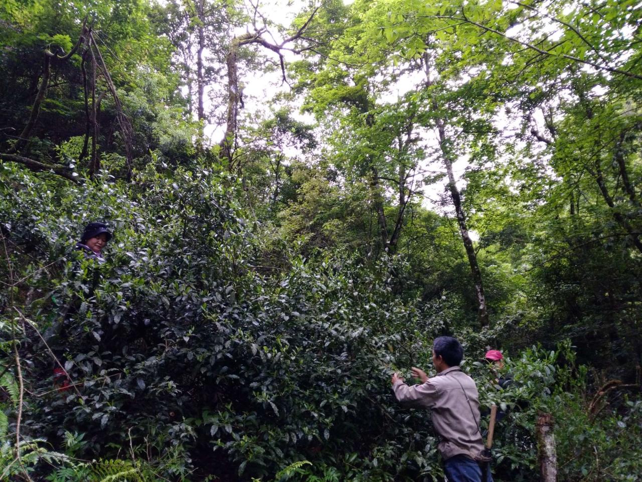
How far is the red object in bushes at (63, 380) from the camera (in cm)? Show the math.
Edge pixels: (58, 366), (65, 390)
Physical size ~ 18.4 cm
Size in pixels = sqrt((65 - 58)**2 + (390 - 366)**2) = 25 px
Focal length ~ 370 px
Depth = focal length * physical size / size in pixels = 370 * 18.4 / 25 = 272.3 cm
